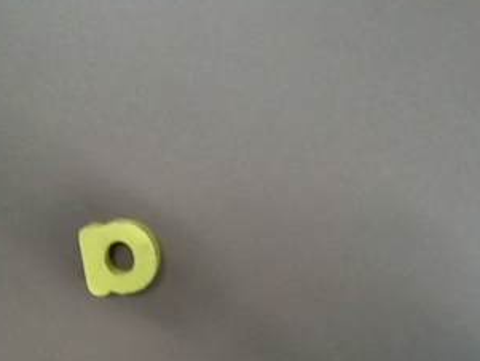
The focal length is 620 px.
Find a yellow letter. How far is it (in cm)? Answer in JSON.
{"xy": [102, 275], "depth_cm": 20.9}
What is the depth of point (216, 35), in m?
0.198
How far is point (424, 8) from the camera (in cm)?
19.0
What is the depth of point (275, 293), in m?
0.212
